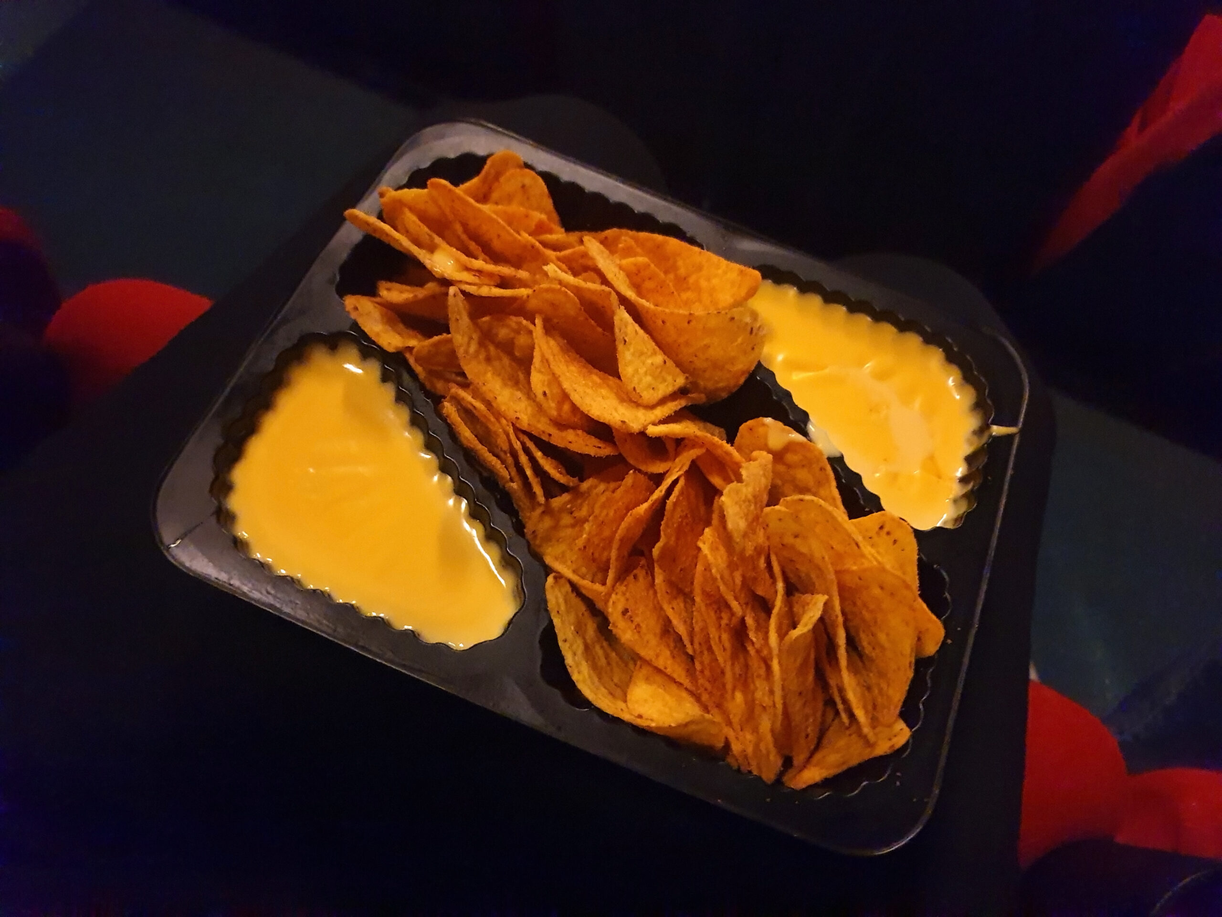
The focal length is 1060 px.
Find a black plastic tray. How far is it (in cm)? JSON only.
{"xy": [527, 642], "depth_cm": 29.7}
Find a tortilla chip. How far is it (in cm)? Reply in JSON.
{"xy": [817, 582], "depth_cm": 27.6}
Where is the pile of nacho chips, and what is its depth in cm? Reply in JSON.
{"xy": [653, 479], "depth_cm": 29.9}
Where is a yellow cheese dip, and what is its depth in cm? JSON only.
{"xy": [367, 505], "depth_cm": 31.6}
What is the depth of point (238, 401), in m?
0.319
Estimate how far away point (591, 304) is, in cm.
30.8
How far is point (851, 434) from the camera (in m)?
0.332
